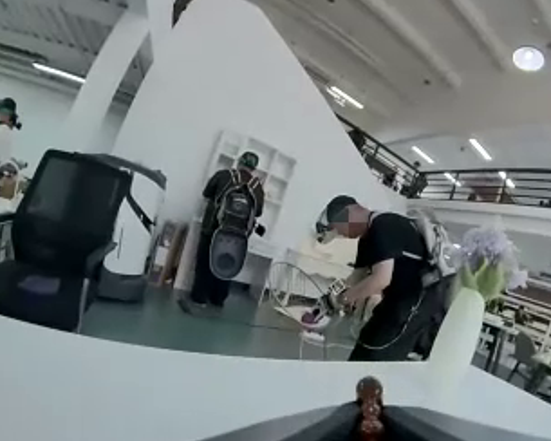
When point x=179, y=114 and point x=528, y=111 are compared by distance to the camera, the closer is point x=179, y=114.
Of the pair point x=185, y=371 and point x=271, y=134, the one farther out is point x=271, y=134.
Point x=179, y=223 and point x=179, y=114 sit about 1.4m from each other.
